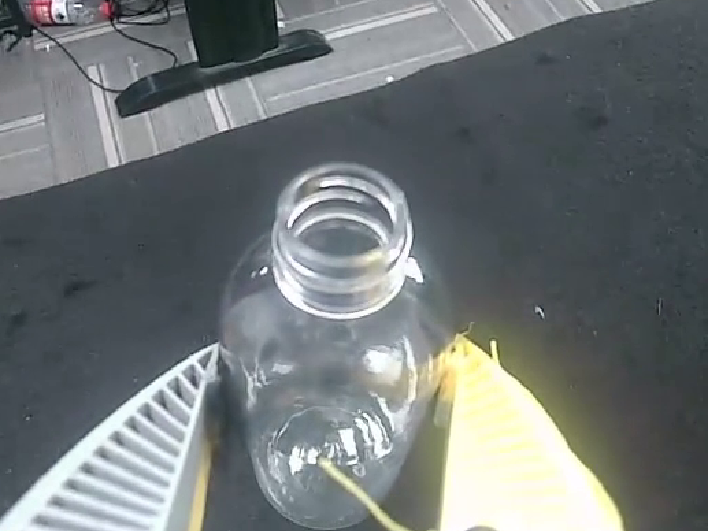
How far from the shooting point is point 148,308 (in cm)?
27.2

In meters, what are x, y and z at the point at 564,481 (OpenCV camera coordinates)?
(0.031, 0.032, 0.094)

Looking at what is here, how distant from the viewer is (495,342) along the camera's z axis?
26.2 cm

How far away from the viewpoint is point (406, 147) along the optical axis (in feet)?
1.052

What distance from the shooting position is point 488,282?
278mm

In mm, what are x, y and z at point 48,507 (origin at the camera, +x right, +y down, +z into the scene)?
(-42, 33, 83)

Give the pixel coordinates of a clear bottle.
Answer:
(333, 345)

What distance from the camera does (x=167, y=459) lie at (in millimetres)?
96

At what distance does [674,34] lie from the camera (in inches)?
14.11

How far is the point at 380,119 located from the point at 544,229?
0.102m

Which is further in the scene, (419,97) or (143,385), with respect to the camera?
(419,97)

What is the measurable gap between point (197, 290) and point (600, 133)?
8.37 inches

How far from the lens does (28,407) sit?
0.812ft

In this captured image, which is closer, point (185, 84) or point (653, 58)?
point (653, 58)

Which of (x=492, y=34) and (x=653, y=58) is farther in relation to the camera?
(x=492, y=34)

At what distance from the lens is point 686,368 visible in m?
0.257

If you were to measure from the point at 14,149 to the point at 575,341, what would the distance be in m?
1.406

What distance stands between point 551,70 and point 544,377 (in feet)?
0.584
